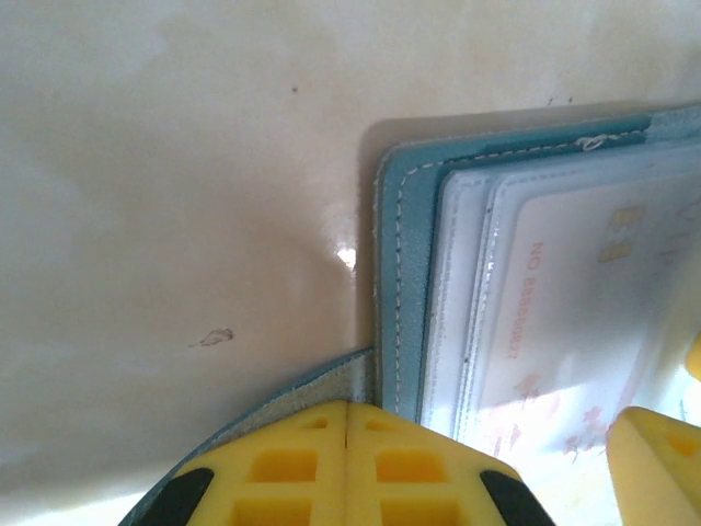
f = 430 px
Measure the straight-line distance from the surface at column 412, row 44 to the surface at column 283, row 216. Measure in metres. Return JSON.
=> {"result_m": 0.032}
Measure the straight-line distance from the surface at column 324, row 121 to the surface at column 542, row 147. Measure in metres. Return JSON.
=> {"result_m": 0.040}
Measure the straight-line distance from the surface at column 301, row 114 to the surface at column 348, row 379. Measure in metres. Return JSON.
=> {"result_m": 0.052}
